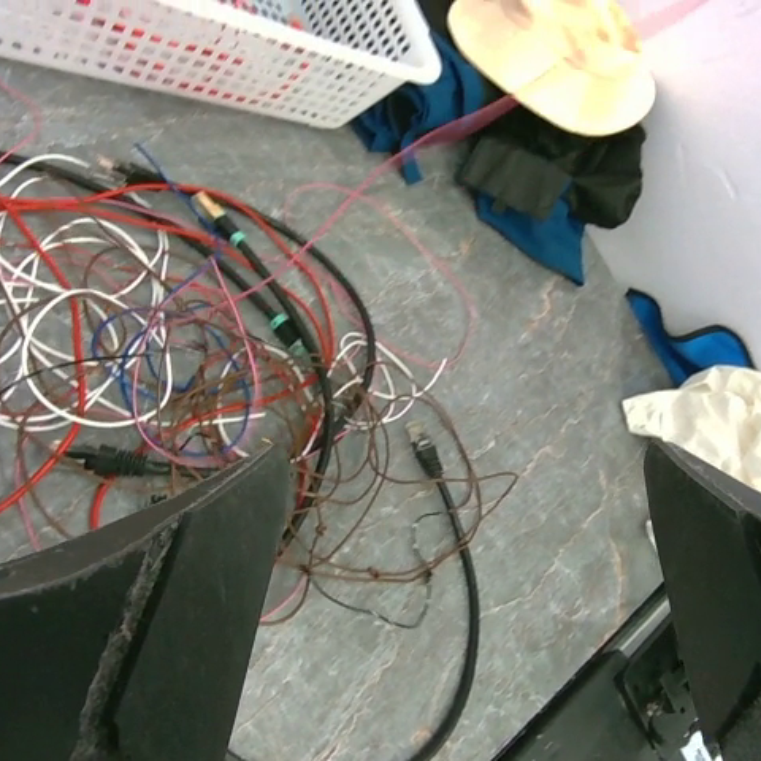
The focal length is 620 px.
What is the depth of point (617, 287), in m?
0.80
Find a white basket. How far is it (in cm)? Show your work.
Pixel: (237, 54)
Edges: (35, 64), (439, 64)
Span in pixels = 439 - 35 = 404 px
Real span ≈ 27.4 cm
Distance from the camera = focal length × real span / span in pixels = 620 × 27.4 / 404 = 42.0 cm
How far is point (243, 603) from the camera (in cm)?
11.9
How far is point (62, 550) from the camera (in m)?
0.09
